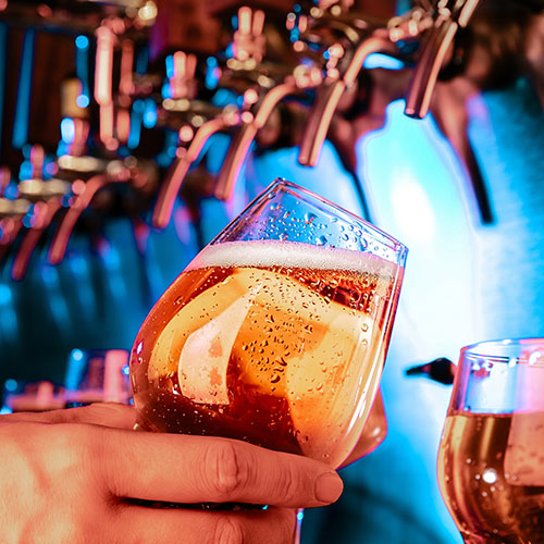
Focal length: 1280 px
Between the surface at (505,183) and the glass rim at pixel (349,214), the lens is nearest to the glass rim at pixel (349,214).
The image puts the surface at (534,361) at a depth of 464mm.
The surface at (308,382) is at a depth of 439mm.
A straight line from the glass rim at pixel (349,214) to the surface at (305,277) would be 32mm long.
From where the picture was taken, the surface at (305,277) is about 449mm away.
The surface at (505,183) lies at a distance from the surface at (308,382) of about 294mm.
